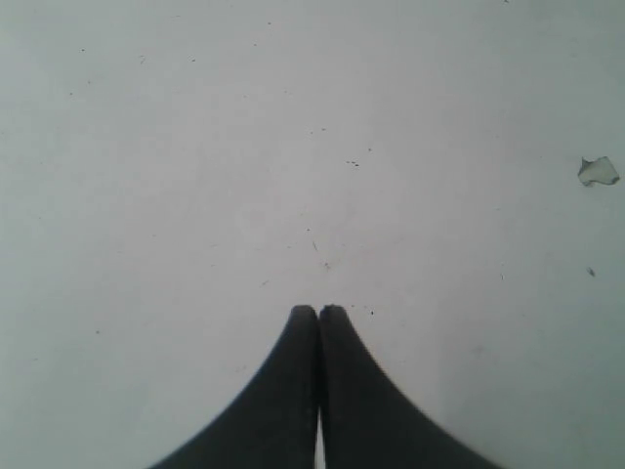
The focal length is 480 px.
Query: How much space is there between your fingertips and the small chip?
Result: 23.3 cm
